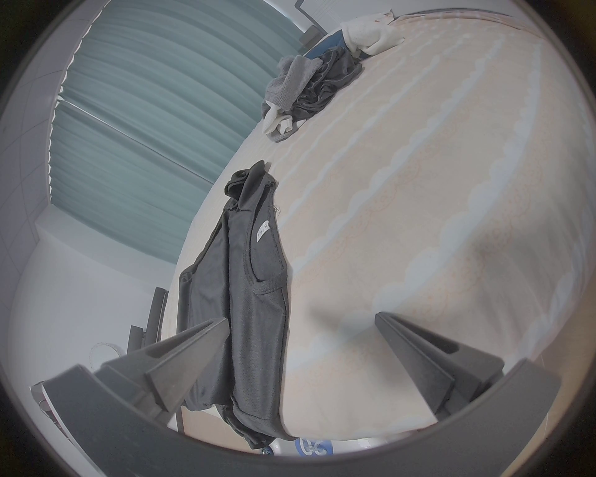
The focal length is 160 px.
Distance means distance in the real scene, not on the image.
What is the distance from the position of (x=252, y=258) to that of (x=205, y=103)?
5.362ft

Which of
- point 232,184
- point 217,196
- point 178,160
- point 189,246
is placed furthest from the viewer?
point 178,160

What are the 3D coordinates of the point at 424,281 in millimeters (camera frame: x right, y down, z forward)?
(73, 25, 76)

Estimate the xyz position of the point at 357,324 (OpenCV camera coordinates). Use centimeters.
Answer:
(4.0, 5.6, 9.4)

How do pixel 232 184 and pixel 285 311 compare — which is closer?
pixel 285 311

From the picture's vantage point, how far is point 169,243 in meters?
1.958

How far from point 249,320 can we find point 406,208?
0.610ft

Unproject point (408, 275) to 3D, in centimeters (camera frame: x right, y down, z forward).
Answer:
(6.7, 2.2, 8.4)

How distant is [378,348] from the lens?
7.9cm

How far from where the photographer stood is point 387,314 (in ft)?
0.275

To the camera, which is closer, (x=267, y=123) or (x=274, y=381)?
(x=274, y=381)

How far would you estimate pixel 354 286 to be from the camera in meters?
0.108

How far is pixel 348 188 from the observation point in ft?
0.484

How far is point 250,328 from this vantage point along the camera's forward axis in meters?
0.160

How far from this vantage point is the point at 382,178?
0.403 ft

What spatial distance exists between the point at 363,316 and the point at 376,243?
0.167 feet

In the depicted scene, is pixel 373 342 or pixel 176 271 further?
pixel 176 271

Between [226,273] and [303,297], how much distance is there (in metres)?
0.184

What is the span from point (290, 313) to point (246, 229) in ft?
0.587

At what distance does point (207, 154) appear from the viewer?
1.361 meters

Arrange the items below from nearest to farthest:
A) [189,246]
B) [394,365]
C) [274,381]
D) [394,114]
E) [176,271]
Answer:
[394,365], [274,381], [394,114], [189,246], [176,271]

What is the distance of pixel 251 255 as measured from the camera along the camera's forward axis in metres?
0.229

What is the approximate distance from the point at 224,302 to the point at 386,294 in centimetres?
22.7
